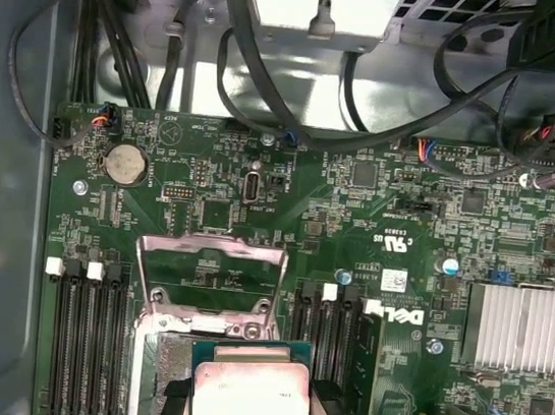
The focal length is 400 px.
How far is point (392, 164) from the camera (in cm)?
20.9
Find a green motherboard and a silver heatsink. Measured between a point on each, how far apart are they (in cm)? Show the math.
Green motherboard: pixel (368, 221), depth ≈ 21.1 cm
Silver heatsink: pixel (510, 319), depth ≈ 20.1 cm
Gap in the image plane ≈ 8.6 cm
Depth gap = 21.1 - 20.1 = 1.0 cm
Distance = sqrt(gap in the image plane^2 + depth gap^2) = sqrt(8.6^2 + 1.0^2) = 8.7 cm
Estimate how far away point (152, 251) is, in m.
0.213
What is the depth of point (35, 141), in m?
0.197
